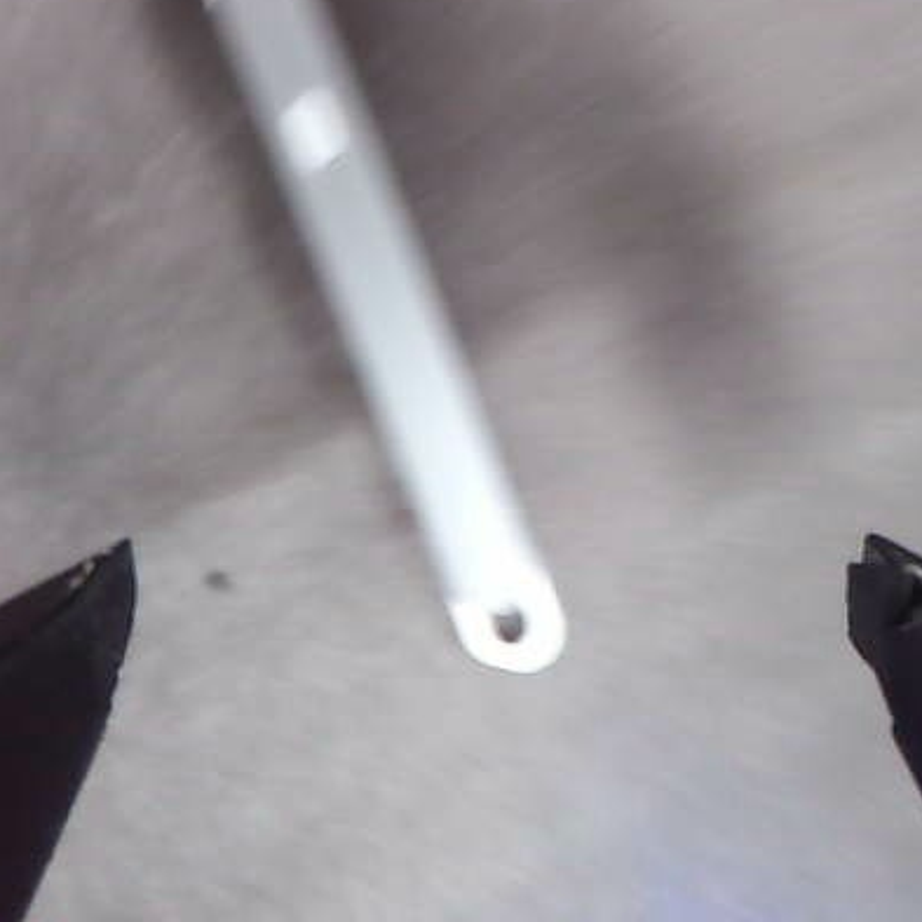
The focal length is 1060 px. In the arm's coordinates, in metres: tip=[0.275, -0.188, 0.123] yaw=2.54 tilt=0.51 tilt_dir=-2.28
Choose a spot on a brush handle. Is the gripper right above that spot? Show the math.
Brush handle: at (468, 521)
Spot straight below the gripper: (469, 549)
Error right in the picture ≈ 0.000 m
Error up in the picture ≈ 0.006 m
Picture right, in the arm's axes = (cos(yaw), sin(yaw)) = (cos(2.54), sin(2.54)) = (-0.824, 0.566)
Picture up, in the arm's axes = (-sin(yaw), cos(yaw)) = (-0.566, -0.824)
Move = error right · picture right + error up · picture up = 0.000 · (-0.824, 0.566) + 0.006 · (-0.566, -0.824) = (-0.003, -0.005) m
New position = tip + move = (0.275, -0.188) + (-0.003, -0.005) = (0.272, -0.193) m
Distance to move = √((-0.003)² + (-0.005)²) = 0.006 m
Lined up (within 0.02 m)? 0.006 < 0.02, so yes
